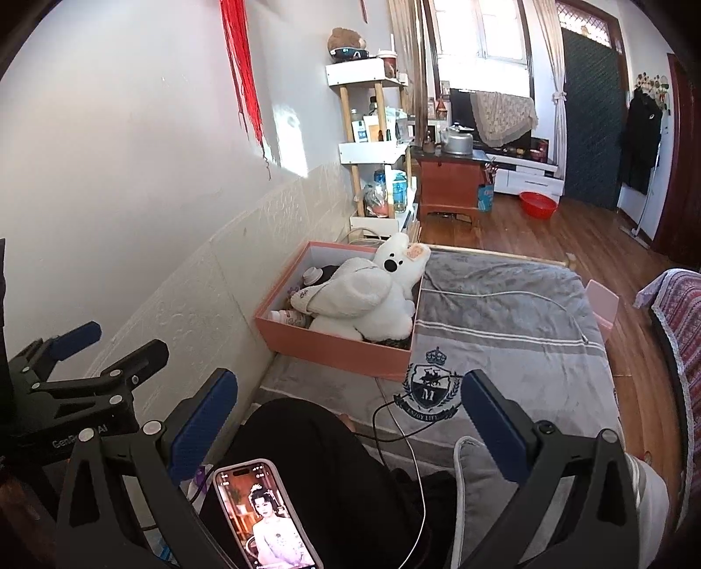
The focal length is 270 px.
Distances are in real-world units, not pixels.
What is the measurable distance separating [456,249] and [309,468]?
86.8cm

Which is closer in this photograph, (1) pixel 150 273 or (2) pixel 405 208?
(1) pixel 150 273

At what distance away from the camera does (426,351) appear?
603 mm

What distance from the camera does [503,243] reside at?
152.8 centimetres

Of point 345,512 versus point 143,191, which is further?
point 143,191

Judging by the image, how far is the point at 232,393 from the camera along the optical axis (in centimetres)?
10.5

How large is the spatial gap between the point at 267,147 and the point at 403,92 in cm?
99.0

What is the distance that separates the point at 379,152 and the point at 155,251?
0.78 metres

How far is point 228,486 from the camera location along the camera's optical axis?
0.21 metres

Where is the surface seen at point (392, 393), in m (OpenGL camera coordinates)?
(0.102, -0.222, -0.534)

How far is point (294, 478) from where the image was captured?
0.24 metres

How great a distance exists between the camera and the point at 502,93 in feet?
5.23

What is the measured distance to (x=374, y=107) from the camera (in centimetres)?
86.8

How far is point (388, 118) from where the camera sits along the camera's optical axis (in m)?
0.80

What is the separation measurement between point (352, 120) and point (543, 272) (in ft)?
2.74

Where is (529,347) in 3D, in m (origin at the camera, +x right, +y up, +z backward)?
(0.460, -0.145, -0.546)

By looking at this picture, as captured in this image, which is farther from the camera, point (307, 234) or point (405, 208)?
point (405, 208)

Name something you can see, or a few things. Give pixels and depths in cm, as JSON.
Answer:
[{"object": "wall", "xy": [292, 140], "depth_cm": 61.1}]
